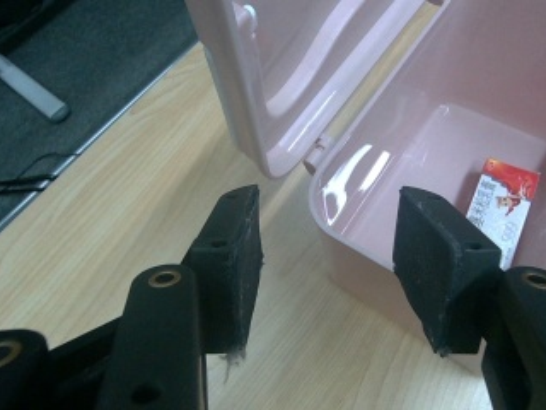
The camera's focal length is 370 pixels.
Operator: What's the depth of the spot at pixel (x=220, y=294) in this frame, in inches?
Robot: 3.0
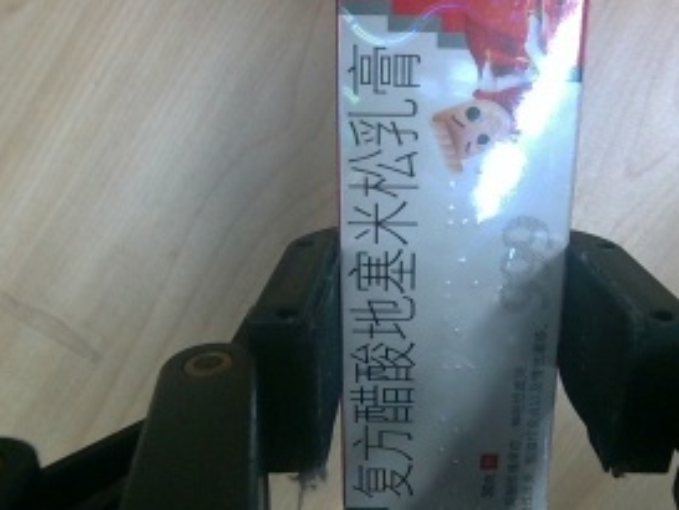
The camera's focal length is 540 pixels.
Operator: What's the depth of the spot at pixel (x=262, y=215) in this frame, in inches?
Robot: 8.3
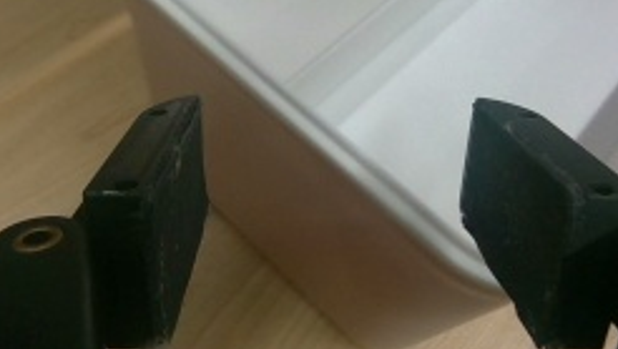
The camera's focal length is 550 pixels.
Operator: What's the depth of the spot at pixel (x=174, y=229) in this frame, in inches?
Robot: 3.3
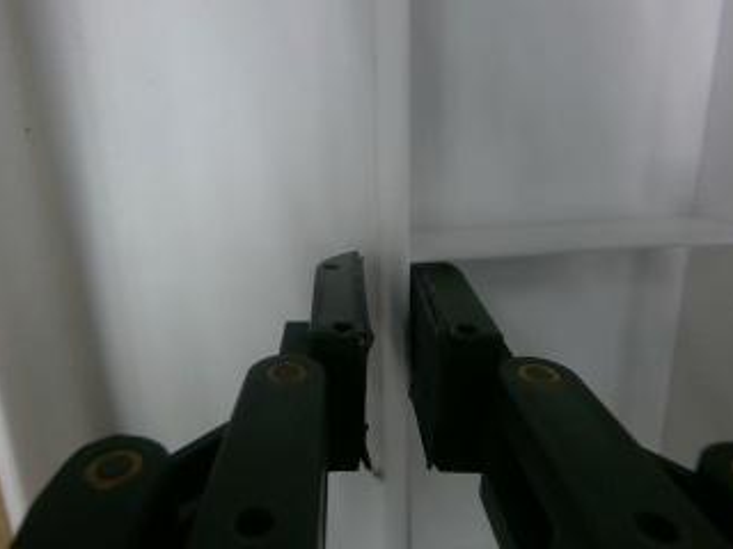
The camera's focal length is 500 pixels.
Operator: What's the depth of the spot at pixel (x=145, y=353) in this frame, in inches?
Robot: 4.6
